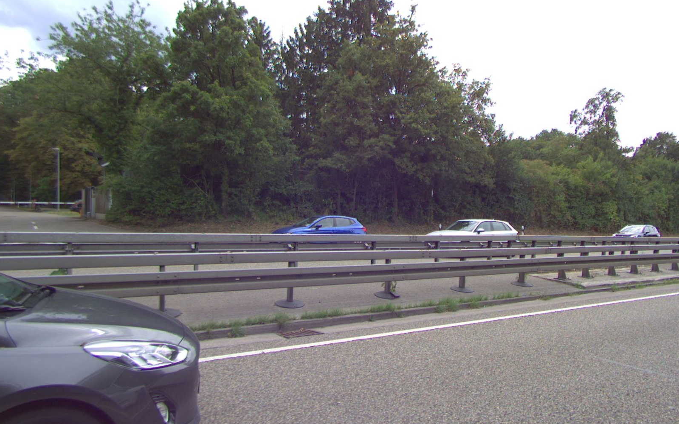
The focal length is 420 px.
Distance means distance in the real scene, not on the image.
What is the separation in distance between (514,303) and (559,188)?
122 feet

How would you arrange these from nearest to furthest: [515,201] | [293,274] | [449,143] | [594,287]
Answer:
[293,274], [594,287], [449,143], [515,201]

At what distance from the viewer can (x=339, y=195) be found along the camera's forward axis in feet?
92.2

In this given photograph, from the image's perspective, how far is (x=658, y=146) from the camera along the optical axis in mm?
70445

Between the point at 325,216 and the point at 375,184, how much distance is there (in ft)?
20.8

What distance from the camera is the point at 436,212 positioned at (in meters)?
32.7

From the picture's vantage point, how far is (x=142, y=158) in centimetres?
2354

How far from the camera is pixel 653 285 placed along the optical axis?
34.9ft

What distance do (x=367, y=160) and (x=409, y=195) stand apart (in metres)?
4.46

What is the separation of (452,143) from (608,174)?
83.1 feet

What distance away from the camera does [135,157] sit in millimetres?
23058

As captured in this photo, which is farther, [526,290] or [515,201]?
[515,201]

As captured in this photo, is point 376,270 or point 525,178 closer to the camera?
point 376,270

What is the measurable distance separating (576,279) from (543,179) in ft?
99.7

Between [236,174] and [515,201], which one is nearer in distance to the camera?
[236,174]

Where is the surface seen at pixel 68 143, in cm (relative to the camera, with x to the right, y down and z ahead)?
(-3119, -756, 4895)

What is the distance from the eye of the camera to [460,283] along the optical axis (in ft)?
28.9

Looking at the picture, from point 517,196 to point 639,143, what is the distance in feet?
175

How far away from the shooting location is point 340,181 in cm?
2771

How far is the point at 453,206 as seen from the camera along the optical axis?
117 feet

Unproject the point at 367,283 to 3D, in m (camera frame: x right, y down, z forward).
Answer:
(0.56, 1.39, 8.40)

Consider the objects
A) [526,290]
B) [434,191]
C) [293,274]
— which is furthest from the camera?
[434,191]

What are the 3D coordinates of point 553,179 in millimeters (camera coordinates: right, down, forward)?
(20278, -2941, 39413)
